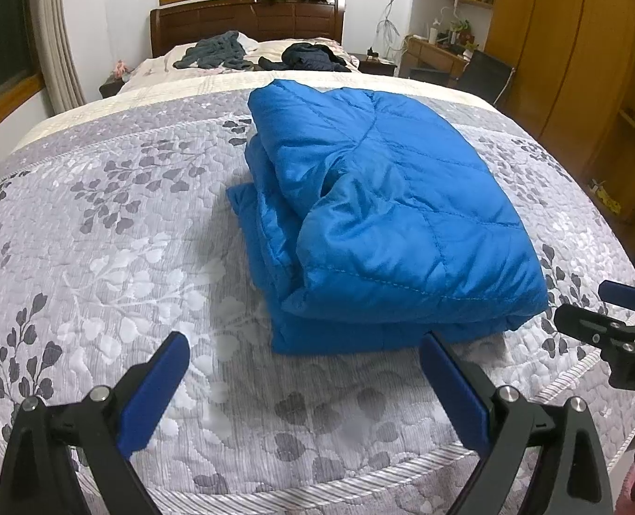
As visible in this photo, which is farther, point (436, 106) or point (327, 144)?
point (436, 106)

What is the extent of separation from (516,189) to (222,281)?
1.490 ft

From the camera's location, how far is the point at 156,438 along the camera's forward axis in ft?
0.497

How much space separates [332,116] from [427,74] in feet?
6.660

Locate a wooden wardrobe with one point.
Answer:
(551,44)

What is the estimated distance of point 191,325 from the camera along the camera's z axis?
0.694ft

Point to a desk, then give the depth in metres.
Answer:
[434,55], 1.904 metres

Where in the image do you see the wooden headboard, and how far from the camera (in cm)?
(247, 20), 185.7 cm

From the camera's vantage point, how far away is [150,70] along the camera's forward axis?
5.298ft

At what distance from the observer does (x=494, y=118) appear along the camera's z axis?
59.3cm

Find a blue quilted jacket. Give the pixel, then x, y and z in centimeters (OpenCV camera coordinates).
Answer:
(378, 212), at (3.4, -2.5, 15.8)

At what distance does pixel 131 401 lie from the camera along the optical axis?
61 mm

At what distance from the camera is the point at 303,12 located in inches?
74.40

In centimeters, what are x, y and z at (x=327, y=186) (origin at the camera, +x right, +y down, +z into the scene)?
(0.6, -4.1, 16.2)

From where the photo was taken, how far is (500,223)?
18.4 cm

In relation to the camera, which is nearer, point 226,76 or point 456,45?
point 226,76

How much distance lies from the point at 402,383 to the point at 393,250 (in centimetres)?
11.6

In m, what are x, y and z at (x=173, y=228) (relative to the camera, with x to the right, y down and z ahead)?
(-0.150, -0.030, 0.273)

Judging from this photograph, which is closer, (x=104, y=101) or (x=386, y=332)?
(x=386, y=332)

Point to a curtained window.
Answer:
(51, 44)

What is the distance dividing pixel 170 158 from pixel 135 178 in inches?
2.28

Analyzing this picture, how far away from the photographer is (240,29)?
189.9 cm

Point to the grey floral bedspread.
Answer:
[93, 240]
